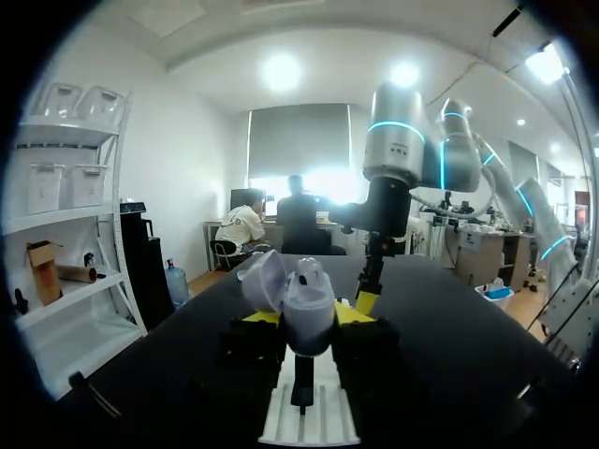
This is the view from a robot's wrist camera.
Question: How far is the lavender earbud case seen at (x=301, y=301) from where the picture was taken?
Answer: Approx. 0.08m

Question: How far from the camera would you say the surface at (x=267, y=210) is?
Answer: Approx. 2.79m

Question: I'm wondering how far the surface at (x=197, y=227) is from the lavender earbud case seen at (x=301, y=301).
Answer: Approx. 2.56m

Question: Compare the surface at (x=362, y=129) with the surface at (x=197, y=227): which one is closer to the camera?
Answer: The surface at (x=197, y=227)

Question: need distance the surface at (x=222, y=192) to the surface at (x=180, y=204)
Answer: Approx. 0.85m

